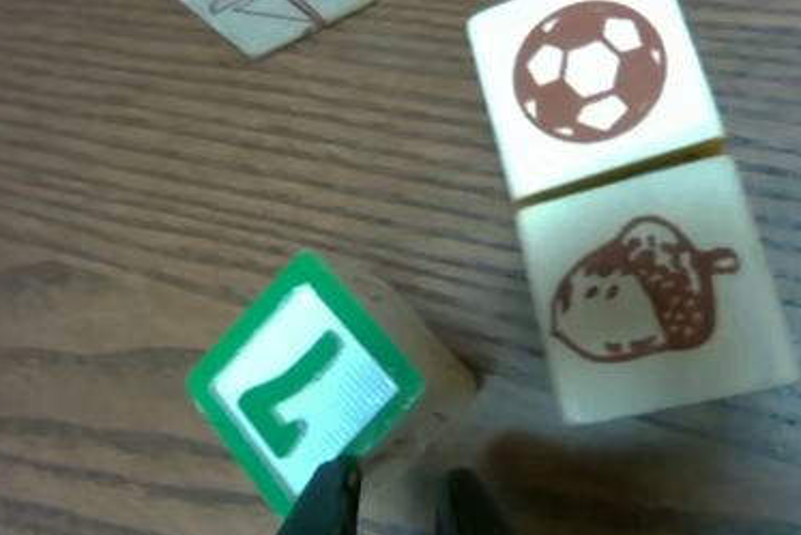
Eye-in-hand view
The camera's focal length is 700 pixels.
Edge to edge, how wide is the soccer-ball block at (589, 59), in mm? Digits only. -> 21
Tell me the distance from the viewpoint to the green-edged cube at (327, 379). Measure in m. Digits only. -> 0.101
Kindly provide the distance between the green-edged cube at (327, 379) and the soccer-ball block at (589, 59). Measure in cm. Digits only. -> 5.9
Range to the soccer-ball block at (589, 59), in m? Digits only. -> 0.098
